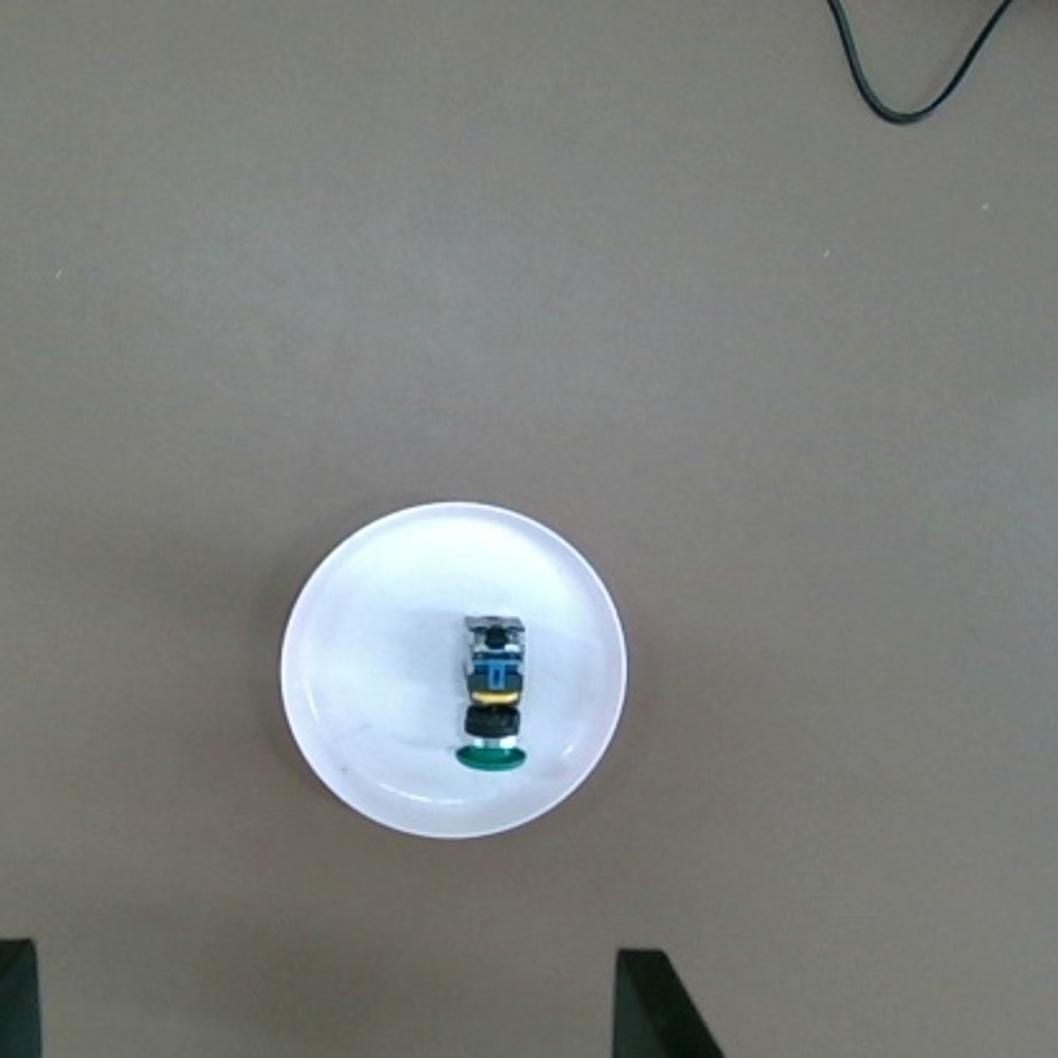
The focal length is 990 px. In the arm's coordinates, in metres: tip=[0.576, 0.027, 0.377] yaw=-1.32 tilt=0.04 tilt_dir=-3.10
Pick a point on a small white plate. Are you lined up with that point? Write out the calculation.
Small white plate: at (374, 653)
Spot straight below the gripper: (378, 616)
Offset right in the picture ≈ -0.003 m
Offset up in the picture ≈ -0.020 m
Picture right, in the arm's axes = (cos(yaw), sin(yaw)) = (cos(-1.32), sin(-1.32)) = (0.248, -0.969)
Picture up, in the arm's axes = (-sin(yaw), cos(yaw)) = (0.969, 0.248)
Move = offset right × picture right + offset up × picture up = -0.003 × (0.248, -0.969) + (-0.020) × (0.969, 0.248) = (-0.020, -0.002) m
New position = tip + move = (0.576, 0.027) + (-0.020, -0.002) = (0.556, 0.025) m
Length of the move = √((-0.020)² + (-0.002)²) = 0.02010 m
Lined up (within 0.02 m)? 0.02010 ≥ 0.02, so no
